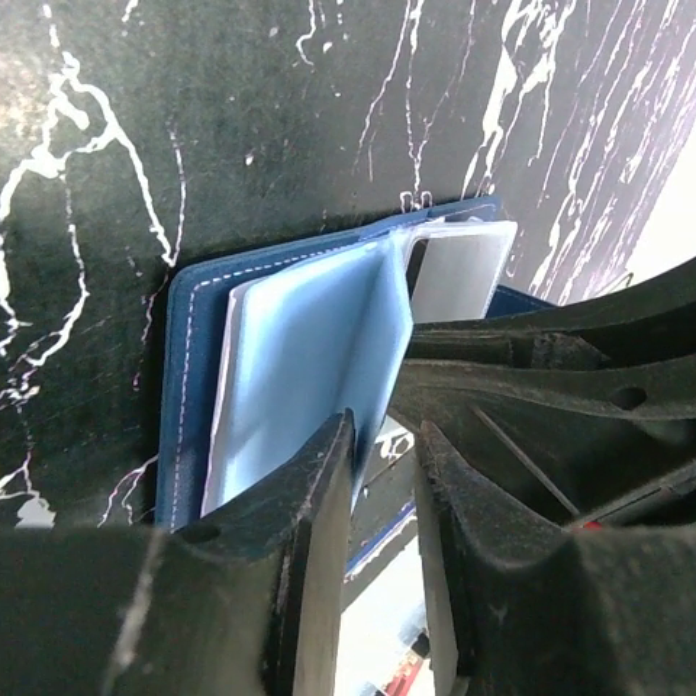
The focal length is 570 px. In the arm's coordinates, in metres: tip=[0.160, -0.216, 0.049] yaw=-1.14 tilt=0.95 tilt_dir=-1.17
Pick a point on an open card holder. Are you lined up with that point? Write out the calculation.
Open card holder: pixel (299, 350)
Going straight down, the gripper lands at: (366, 414)
Offset right in the image ≈ -0.001 m
Offset up in the image ≈ 0.013 m
Image right, in the arm's axes = (cos(yaw), sin(yaw)) = (cos(-1.14), sin(-1.14)) = (0.418, -0.909)
Image up, in the arm's axes = (-sin(yaw), cos(yaw)) = (0.909, 0.418)
Move = offset right × image right + offset up × image up = -0.001 × (0.418, -0.909) + 0.013 × (0.909, 0.418) = (0.011, 0.006) m
Target = tip + move = (0.160, -0.216) + (0.011, 0.006) = (0.171, -0.210) m
Length of the move = √(0.011² + 0.006²) = 0.013 m
Lined up (within 0.02 m)? 0.013 < 0.02, so yes
